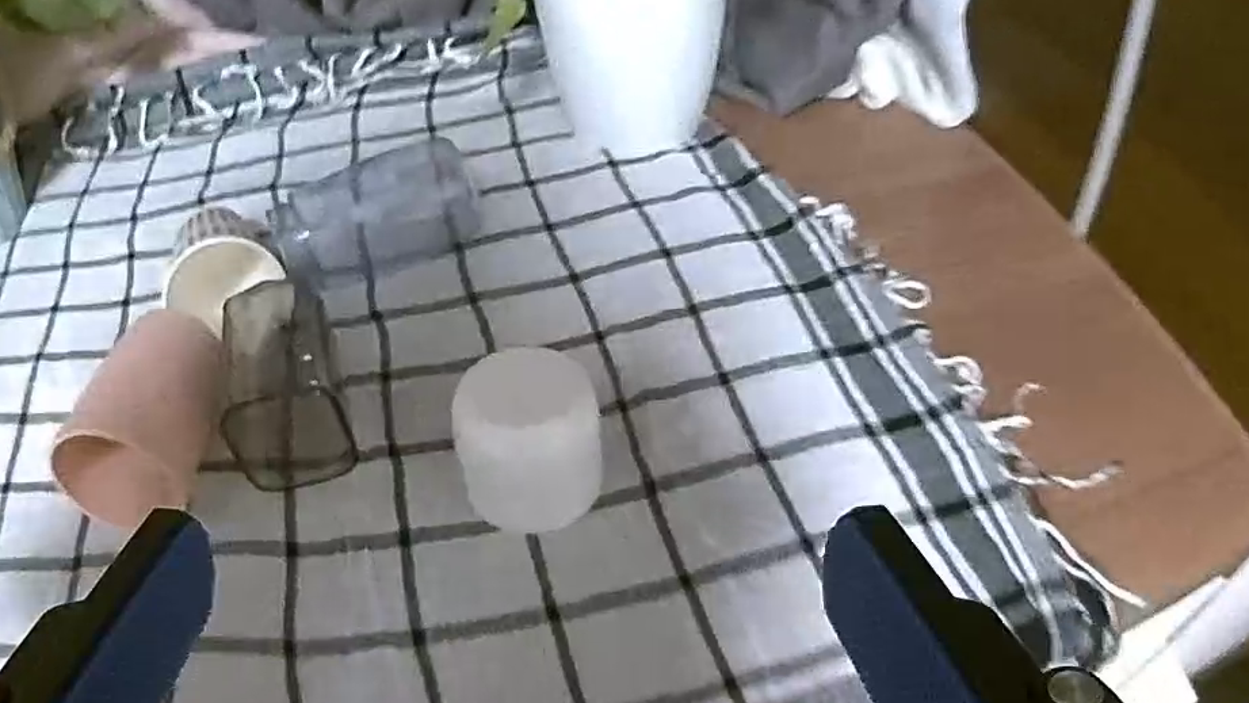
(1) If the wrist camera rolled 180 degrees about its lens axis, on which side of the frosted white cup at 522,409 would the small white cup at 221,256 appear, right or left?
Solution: right
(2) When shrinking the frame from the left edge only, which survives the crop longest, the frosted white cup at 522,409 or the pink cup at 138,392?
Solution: the frosted white cup
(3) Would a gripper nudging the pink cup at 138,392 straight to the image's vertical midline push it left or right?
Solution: right
